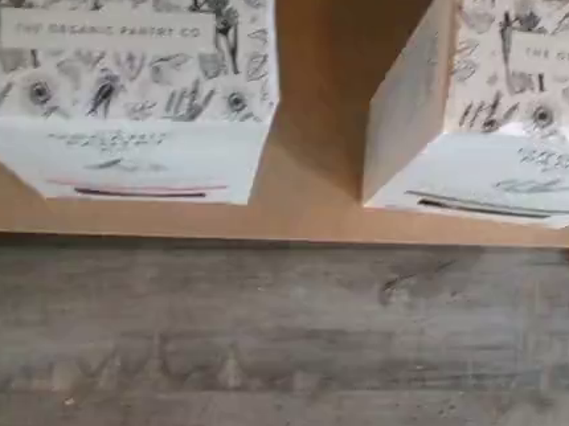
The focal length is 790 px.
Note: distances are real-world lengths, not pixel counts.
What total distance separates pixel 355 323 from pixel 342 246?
2.09 inches

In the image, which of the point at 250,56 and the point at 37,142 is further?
the point at 37,142

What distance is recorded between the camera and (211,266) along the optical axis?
53.6 cm

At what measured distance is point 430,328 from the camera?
1.780 feet

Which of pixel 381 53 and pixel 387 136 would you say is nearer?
pixel 387 136

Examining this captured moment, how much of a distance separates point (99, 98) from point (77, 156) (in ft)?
0.183

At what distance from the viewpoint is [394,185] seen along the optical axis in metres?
0.407

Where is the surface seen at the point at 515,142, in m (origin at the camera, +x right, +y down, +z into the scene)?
(0.088, -0.027, 0.309)

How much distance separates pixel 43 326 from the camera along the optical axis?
20.41 inches

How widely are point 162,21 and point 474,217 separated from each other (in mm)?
247

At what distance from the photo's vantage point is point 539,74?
0.300 meters

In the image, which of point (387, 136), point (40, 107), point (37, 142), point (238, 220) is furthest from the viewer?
point (238, 220)

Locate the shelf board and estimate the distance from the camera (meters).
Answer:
(314, 218), 0.476 meters

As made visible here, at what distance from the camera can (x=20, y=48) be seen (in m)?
0.289

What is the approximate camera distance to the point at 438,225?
0.481 m

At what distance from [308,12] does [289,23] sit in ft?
0.046

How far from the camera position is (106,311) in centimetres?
52.4

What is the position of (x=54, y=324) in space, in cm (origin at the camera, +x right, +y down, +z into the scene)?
(-15.1, 7.4, 51.9)
